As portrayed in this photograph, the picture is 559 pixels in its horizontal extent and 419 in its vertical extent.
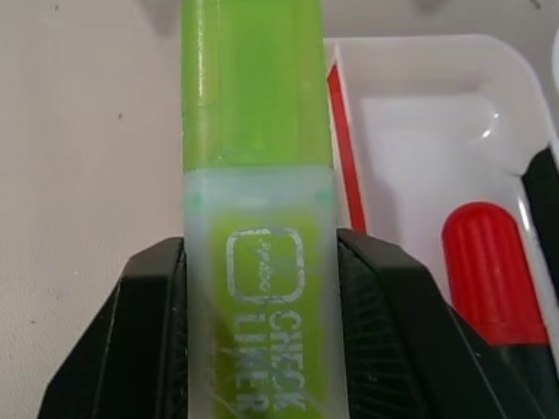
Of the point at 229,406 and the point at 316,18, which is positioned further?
the point at 316,18

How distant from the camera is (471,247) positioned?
0.430 feet

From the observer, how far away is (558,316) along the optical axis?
0.133 metres

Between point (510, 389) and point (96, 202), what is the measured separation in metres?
0.103

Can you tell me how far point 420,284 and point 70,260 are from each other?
0.088m

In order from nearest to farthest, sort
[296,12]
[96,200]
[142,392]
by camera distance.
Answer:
[142,392]
[296,12]
[96,200]

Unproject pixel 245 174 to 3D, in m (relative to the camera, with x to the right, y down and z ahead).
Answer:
(-0.005, -0.006, 0.091)

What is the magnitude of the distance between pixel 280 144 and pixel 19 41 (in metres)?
0.101

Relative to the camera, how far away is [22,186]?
0.137m

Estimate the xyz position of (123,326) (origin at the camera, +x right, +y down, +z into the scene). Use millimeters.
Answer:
(-19, 14, 67)

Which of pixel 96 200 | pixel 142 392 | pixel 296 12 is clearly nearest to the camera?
pixel 142 392

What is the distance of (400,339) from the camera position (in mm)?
68

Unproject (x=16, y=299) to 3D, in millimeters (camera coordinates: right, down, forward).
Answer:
(-61, 21, 127)

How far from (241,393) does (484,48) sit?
11.1 cm

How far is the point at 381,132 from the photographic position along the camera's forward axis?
14.7 cm

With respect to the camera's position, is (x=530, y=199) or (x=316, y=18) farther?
(x=530, y=199)

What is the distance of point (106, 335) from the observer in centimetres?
6.7

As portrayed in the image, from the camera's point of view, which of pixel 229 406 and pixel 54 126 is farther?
pixel 54 126

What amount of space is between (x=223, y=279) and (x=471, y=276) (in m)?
0.065

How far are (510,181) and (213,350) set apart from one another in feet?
0.309

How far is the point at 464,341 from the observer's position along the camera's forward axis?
0.068 m

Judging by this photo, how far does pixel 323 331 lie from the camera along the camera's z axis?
87 mm

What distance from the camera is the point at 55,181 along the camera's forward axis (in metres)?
0.139
